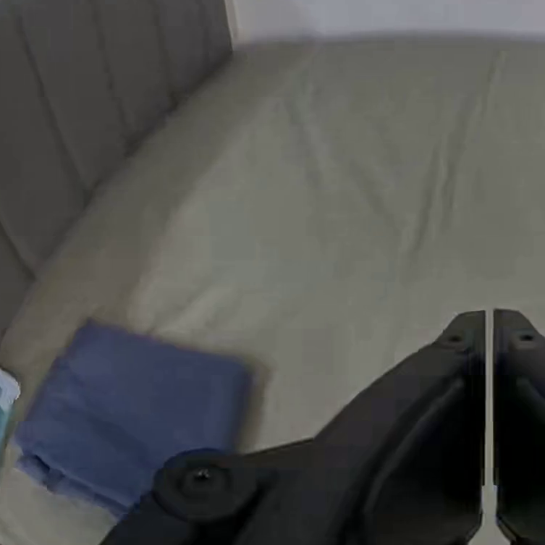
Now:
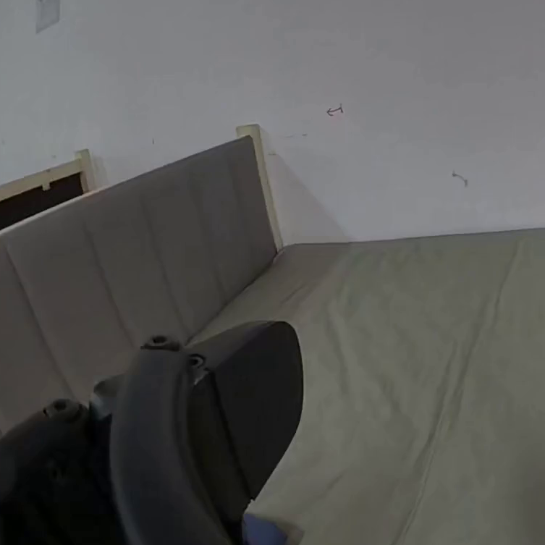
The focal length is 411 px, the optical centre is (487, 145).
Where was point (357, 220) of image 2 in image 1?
[325, 15]
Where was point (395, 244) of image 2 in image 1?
[366, 41]
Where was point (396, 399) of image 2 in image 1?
[375, 194]
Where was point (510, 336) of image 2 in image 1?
[501, 134]
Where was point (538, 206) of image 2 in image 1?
[524, 14]
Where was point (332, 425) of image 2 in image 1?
[300, 227]
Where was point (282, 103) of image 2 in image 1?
out of view
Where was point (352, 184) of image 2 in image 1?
out of view
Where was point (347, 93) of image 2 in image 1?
out of view
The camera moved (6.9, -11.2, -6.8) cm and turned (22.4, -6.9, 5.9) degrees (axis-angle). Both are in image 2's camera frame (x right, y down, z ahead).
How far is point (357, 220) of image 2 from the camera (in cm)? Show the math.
Match in image 1: (325, 15)
Lens distortion: too large to triangulate
Depth ~ 115.7 cm
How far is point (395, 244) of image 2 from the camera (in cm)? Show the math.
Match in image 1: (366, 41)
Lens distortion: too large to triangulate
Depth ~ 111.9 cm
